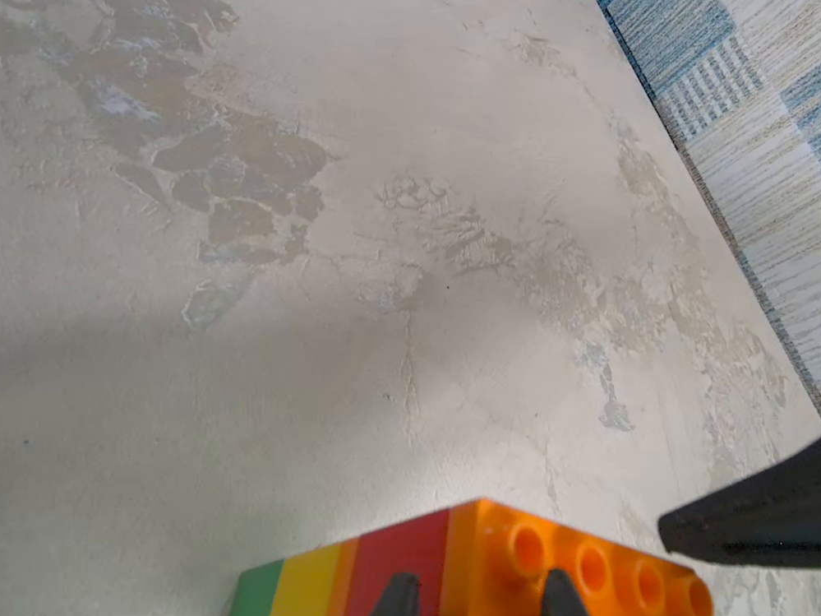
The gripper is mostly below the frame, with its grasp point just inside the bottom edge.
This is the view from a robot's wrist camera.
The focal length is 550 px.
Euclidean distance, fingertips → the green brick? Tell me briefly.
About 10.2 centimeters from the green brick.
